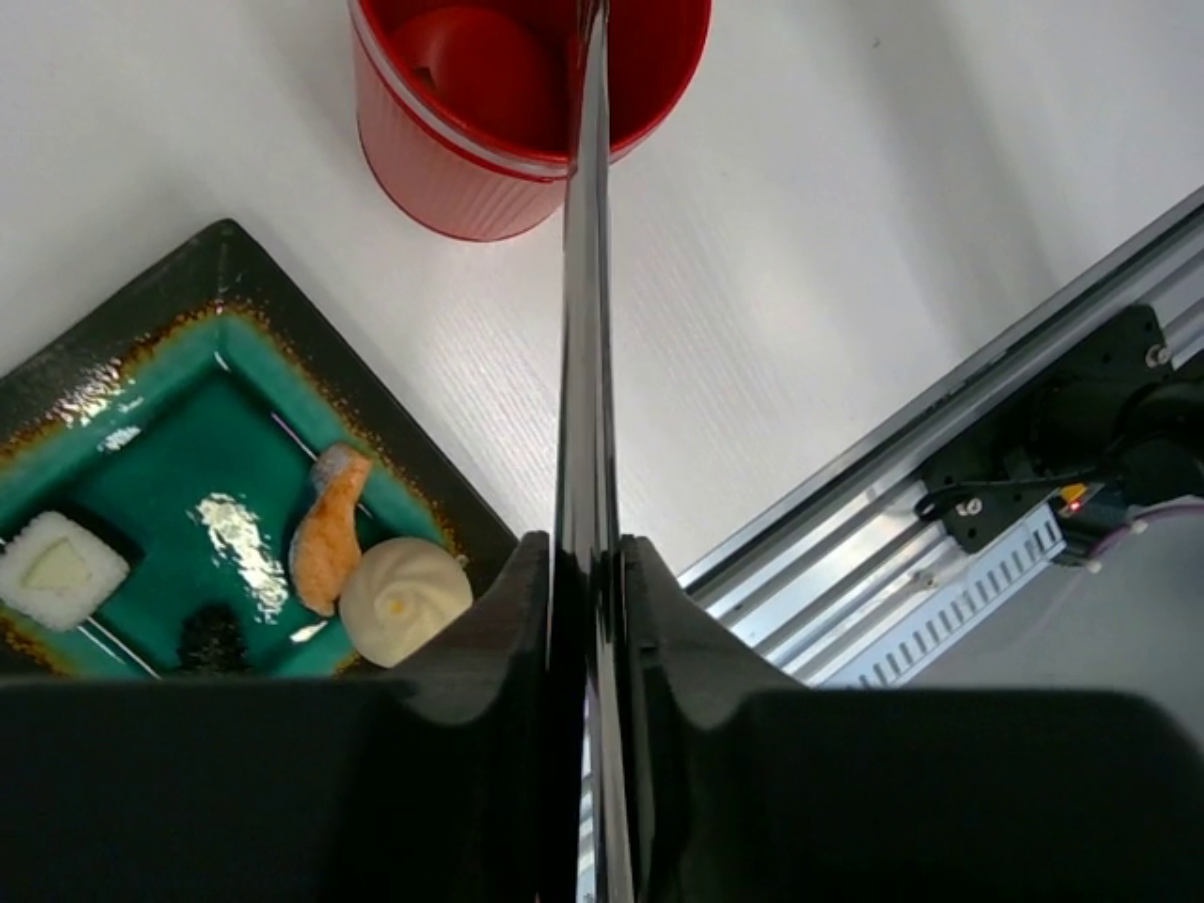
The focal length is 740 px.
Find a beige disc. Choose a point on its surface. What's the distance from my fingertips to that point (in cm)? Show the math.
Where the fingertips would meet: pixel (595, 553), depth ≈ 14.9 cm
Beige disc: pixel (405, 599), depth ≈ 31.7 cm
Forward = object depth − fingertip depth = 31.7 − 14.9 = 16.8 cm
Right of the fingertips ≈ -8.5 cm
Down from the fingertips ≈ 4.2 cm
Straight-line distance = √(forward² + right² + down²) = √(16.8² + (-8.5)² + 4.2²) = 19.3 cm
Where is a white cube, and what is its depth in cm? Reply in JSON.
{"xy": [57, 565], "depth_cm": 29.0}
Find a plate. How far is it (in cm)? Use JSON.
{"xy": [226, 254], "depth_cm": 30.2}
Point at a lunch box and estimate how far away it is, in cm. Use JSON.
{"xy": [207, 499], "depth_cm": 32.3}
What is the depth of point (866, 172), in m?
0.41
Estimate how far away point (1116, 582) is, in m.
0.51
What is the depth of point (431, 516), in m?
0.35
